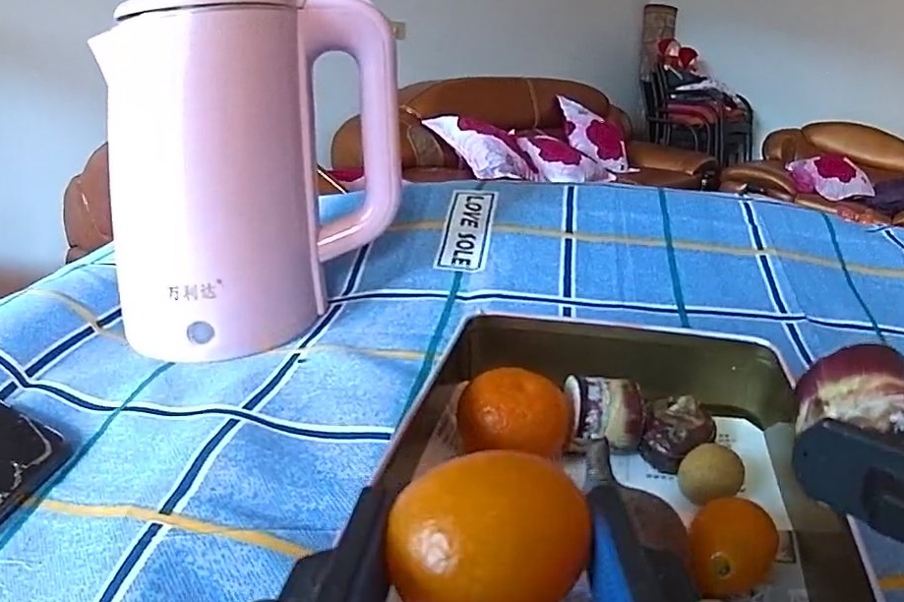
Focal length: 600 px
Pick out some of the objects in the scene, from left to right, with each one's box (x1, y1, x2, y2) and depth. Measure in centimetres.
- brown leather sofa: [63, 144, 346, 262]; 135.3 cm
- brown leather sofa: [331, 77, 718, 189]; 285.5 cm
- pink floral pillow: [423, 116, 543, 182]; 231.2 cm
- pink floral pillow: [515, 133, 614, 184]; 257.0 cm
- pink floral pillow: [558, 96, 632, 173]; 303.8 cm
- pink floral pillow: [786, 154, 874, 201]; 292.4 cm

